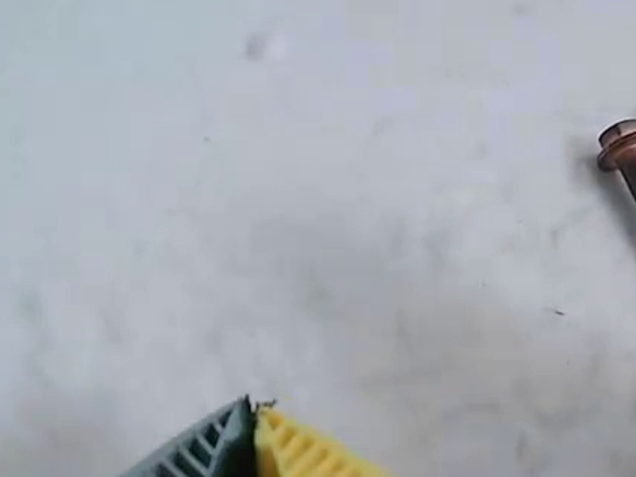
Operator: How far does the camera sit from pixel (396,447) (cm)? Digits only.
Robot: 19.7
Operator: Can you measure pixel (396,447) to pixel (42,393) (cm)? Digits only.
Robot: 11.2
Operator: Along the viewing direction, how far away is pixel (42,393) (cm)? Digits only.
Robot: 20.9
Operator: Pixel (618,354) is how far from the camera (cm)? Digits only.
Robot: 21.7
